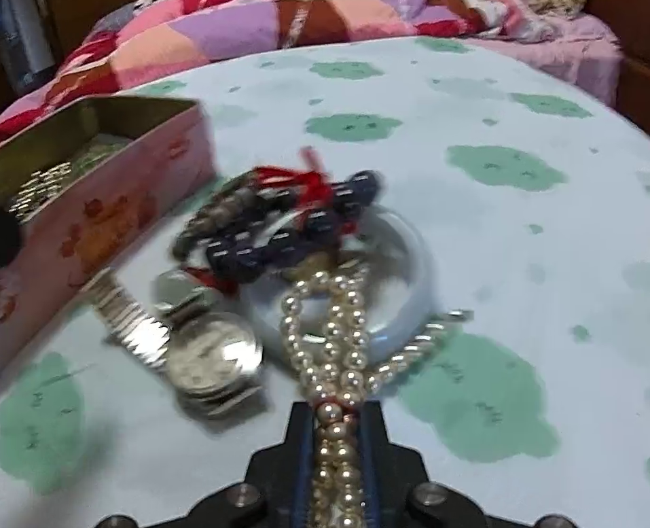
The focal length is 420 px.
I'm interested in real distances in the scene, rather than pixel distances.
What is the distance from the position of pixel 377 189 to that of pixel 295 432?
0.095 m

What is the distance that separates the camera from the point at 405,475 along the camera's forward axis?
80 millimetres

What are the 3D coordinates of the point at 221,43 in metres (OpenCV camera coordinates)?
(-0.233, -0.504, 0.828)

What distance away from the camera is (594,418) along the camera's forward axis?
4.23 inches

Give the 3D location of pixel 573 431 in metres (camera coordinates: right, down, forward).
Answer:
(0.079, 0.051, 0.106)

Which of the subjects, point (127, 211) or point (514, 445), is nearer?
point (514, 445)

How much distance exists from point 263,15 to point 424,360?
3.197 feet

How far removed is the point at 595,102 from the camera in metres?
0.289

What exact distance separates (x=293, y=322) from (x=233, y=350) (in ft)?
0.072

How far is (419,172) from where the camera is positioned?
223mm

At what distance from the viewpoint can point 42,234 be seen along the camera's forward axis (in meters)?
0.151

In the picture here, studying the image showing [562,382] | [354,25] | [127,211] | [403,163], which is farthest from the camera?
[354,25]

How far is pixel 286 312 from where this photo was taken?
0.137 meters

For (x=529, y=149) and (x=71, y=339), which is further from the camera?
(x=529, y=149)

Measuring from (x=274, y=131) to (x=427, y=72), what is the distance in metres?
0.160

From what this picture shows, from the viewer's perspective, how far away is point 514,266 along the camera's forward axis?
16.4 cm

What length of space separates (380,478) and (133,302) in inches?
4.79

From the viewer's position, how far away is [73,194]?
0.528ft

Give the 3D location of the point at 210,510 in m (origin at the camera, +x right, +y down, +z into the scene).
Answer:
(-0.022, 0.046, 0.066)

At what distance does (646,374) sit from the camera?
11.5 centimetres

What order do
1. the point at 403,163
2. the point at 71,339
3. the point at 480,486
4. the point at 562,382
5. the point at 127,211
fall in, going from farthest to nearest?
the point at 403,163 > the point at 127,211 > the point at 71,339 > the point at 562,382 > the point at 480,486

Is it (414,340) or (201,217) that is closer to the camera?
(414,340)

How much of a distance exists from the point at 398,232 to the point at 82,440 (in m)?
0.138
